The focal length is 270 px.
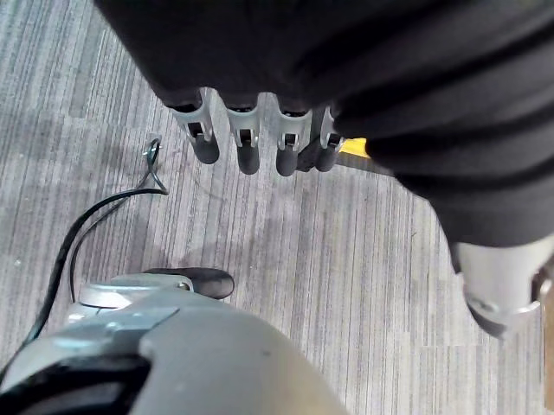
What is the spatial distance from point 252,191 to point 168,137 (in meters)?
0.208

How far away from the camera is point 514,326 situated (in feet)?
0.273

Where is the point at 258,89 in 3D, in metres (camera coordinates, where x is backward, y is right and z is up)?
(-0.077, -0.007, 0.038)

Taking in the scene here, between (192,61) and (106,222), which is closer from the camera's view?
(192,61)

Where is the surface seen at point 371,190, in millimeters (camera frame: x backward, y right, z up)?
(-711, 235, 88)

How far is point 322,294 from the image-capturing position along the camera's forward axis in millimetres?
653

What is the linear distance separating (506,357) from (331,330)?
2.134 feet

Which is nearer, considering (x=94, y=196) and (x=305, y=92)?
(x=305, y=92)

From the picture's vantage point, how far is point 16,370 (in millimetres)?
132

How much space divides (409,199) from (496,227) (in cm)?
74.9

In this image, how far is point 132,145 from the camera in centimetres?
55.2

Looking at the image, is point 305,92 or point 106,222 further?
point 106,222

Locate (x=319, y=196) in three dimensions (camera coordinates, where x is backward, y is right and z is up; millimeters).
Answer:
(-665, 92, 67)

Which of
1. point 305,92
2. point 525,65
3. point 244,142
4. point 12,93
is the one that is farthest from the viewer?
point 12,93

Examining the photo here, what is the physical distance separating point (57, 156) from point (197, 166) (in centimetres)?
25.3

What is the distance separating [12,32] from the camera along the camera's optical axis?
49.7 centimetres

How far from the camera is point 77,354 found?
0.420 feet

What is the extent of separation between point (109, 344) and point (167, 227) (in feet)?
1.513

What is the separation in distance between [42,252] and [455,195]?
651mm

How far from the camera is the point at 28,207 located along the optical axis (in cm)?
49.6

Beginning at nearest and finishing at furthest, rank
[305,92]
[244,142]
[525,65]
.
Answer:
[525,65]
[305,92]
[244,142]

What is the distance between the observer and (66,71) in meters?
0.523

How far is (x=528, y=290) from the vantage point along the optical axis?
0.074 m
